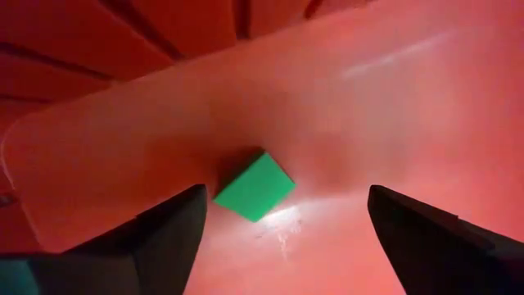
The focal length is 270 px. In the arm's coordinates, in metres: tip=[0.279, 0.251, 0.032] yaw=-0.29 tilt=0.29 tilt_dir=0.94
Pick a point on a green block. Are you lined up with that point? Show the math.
Green block: at (263, 185)
Where the gripper would land: (280, 185)
Error right in the picture ≈ -0.008 m
Error up in the picture ≈ 0.000 m
Picture right, in the arm's axes = (cos(yaw), sin(yaw)) = (cos(-0.29), sin(-0.29)) = (0.958, -0.286)
Picture up, in the arm's axes = (-sin(yaw), cos(yaw)) = (0.286, 0.958)
Move = error right * picture right + error up * picture up = -0.008 * (0.958, -0.286) + 0.000 * (0.286, 0.958) = (-0.008, 0.002) m
Goal = tip + move = (0.279, 0.251) + (-0.008, 0.002) = (0.271, 0.253) m
Distance to move = sqrt((-0.008)^2 + 0.002^2) = 0.008 m
Lined up (within 0.02 m)? 0.008 < 0.02, so yes
